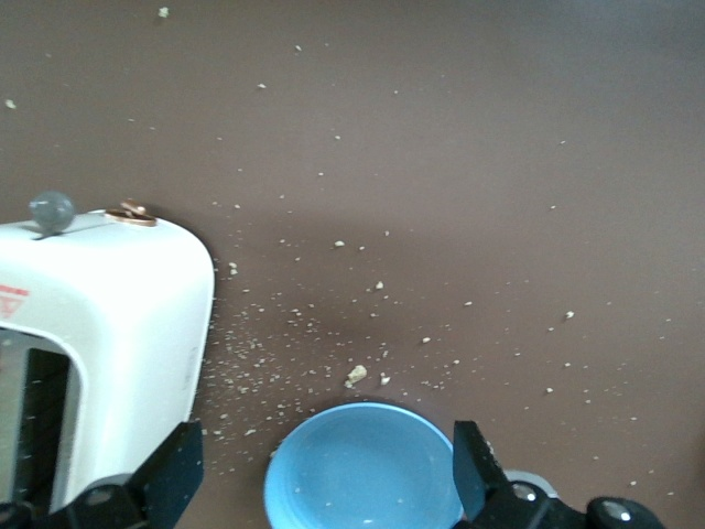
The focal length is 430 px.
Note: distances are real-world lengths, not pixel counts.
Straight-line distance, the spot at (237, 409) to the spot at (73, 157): 27.6 cm.
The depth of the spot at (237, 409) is 42.2 cm.
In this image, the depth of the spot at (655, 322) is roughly 41.0 cm.
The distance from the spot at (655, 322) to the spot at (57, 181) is 57.2 cm.
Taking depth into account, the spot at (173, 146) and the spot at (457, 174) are 25.2 cm apart.
